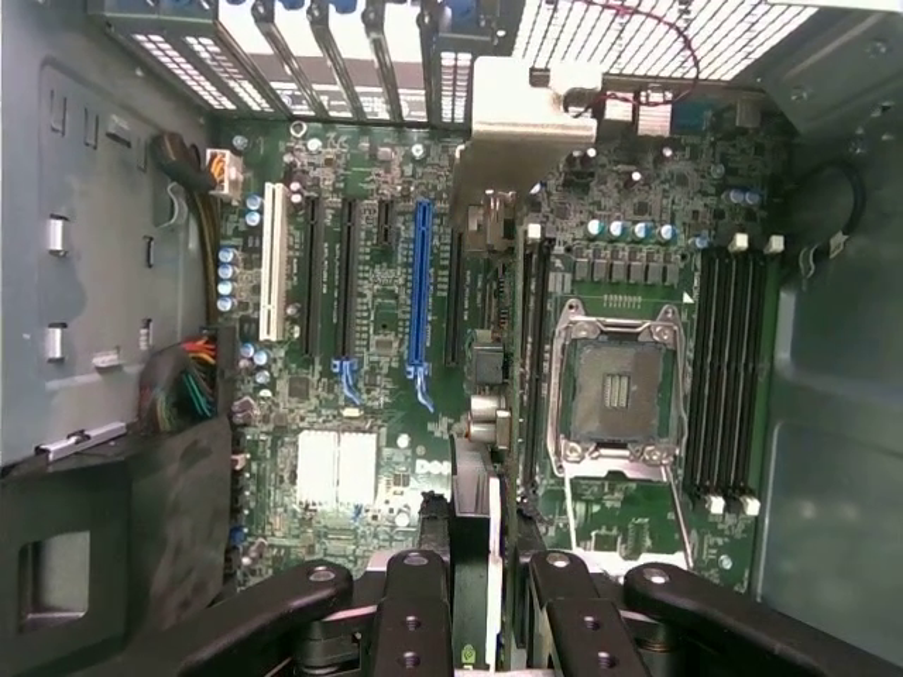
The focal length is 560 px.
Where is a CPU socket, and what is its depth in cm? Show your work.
Location: (615, 419)
Edge pixels: (613, 471), (621, 319)
Size in the image = √((621 - 613)² + (471 - 319)²) = 152 px
Actual size ≈ 8.7 cm
Distance from the camera = focal length × actual size / size in the image = 560 × 8.7 / 152 = 32.1 cm
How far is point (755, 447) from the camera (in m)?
0.32
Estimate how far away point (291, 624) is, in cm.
8.8
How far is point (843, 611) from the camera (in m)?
0.26
